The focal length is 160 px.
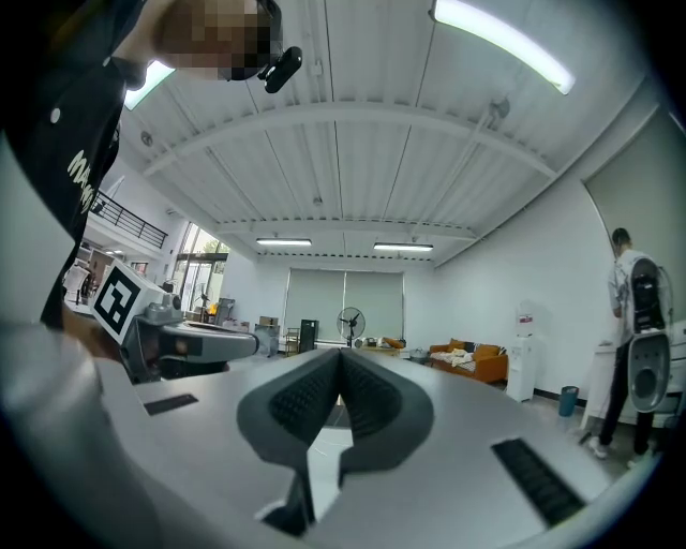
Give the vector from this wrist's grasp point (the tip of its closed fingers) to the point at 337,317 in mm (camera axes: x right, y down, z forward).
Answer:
(-174, 1194, 4153)

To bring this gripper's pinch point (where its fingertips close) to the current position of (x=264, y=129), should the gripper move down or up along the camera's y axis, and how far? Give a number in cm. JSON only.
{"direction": "up", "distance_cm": 132.8}

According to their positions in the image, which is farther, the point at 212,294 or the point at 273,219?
the point at 212,294

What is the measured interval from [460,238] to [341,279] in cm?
311.9

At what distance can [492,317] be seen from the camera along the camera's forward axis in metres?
2.208

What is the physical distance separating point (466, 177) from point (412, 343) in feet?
12.556

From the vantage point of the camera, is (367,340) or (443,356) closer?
(443,356)

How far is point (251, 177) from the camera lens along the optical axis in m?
1.826

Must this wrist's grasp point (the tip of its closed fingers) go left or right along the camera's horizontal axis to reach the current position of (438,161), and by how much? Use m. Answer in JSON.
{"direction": "right", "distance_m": 1.085}

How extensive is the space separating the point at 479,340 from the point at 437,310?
1.616 m

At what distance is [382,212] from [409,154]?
1129mm

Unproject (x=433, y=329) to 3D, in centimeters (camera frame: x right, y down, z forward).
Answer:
(240.1, 155.4, 387.5)

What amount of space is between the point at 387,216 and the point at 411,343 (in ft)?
10.664

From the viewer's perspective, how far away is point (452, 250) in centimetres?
340.7

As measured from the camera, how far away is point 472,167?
4.689 ft

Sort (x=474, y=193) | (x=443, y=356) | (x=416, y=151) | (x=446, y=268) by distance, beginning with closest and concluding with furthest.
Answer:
(x=416, y=151) → (x=474, y=193) → (x=443, y=356) → (x=446, y=268)

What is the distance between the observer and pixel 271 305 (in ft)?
14.152

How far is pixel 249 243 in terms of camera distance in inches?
157.05

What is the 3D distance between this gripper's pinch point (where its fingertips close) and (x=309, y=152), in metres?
2.001

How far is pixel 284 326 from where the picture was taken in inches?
165.84

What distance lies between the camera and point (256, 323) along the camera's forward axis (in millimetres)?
4154

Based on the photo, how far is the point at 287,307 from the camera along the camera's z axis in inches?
173.52

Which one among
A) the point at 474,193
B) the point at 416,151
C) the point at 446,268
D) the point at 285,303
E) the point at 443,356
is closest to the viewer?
the point at 416,151

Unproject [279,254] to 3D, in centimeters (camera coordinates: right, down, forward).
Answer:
(-197.1, -52.1, 473.1)

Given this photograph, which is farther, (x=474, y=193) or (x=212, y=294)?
(x=212, y=294)

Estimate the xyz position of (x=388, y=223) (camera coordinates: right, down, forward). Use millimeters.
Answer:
(800, -862, 2775)

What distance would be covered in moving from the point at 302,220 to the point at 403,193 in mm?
1786
